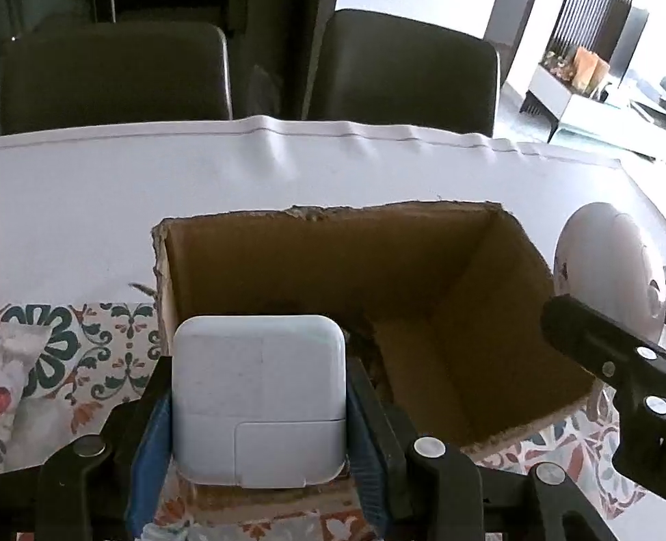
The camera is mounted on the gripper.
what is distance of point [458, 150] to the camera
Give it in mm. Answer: About 611 mm from the camera.
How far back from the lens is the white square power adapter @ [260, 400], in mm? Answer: Around 95 mm.
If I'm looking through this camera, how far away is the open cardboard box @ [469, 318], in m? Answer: 0.333 m or so.
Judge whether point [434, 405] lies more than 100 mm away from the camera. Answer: yes
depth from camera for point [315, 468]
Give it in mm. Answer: I'd say 94 mm.
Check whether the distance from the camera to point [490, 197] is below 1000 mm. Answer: yes
